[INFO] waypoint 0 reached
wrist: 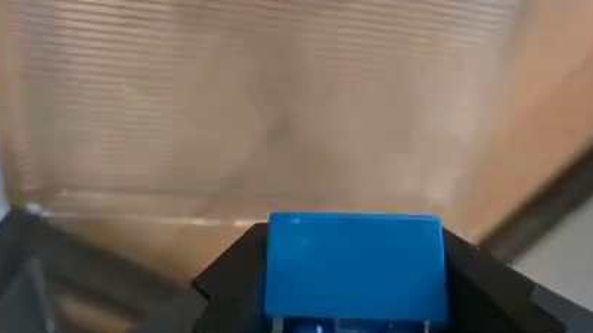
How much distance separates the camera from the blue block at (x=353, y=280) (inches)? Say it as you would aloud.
three inches
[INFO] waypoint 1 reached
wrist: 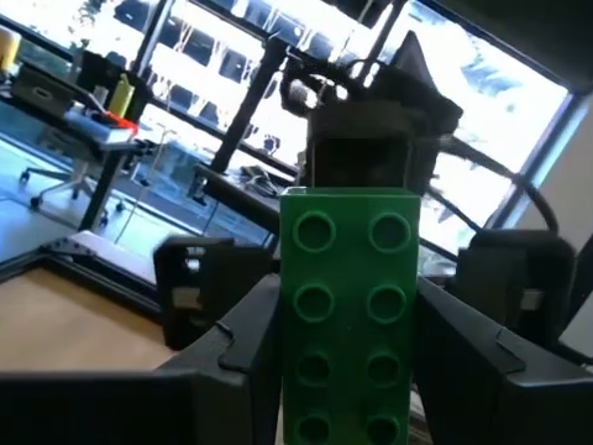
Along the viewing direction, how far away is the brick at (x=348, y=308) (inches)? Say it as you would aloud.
four inches
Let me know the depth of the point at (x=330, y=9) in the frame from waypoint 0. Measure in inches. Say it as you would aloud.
seven inches
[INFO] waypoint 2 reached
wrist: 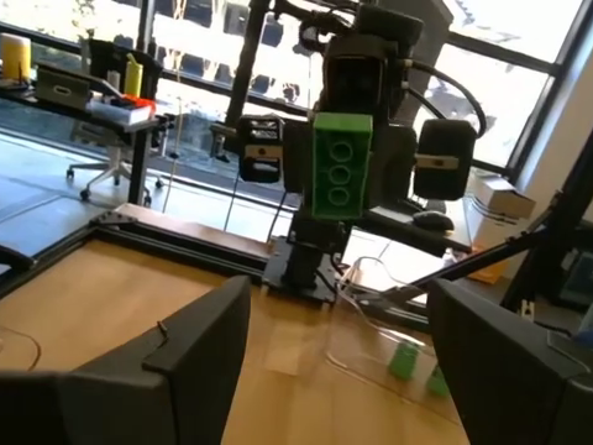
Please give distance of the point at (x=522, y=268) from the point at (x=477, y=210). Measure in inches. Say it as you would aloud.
one hundred eleven inches
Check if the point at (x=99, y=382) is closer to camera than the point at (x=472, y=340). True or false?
true
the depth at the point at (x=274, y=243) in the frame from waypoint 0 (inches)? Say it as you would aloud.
three inches
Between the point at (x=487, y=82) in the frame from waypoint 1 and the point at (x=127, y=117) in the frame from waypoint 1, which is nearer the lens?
the point at (x=127, y=117) in the frame from waypoint 1
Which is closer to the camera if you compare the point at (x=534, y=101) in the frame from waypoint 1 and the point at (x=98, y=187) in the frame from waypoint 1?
the point at (x=98, y=187) in the frame from waypoint 1
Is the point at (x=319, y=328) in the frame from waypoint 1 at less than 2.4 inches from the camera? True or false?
false
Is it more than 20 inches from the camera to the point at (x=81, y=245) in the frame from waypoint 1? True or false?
true
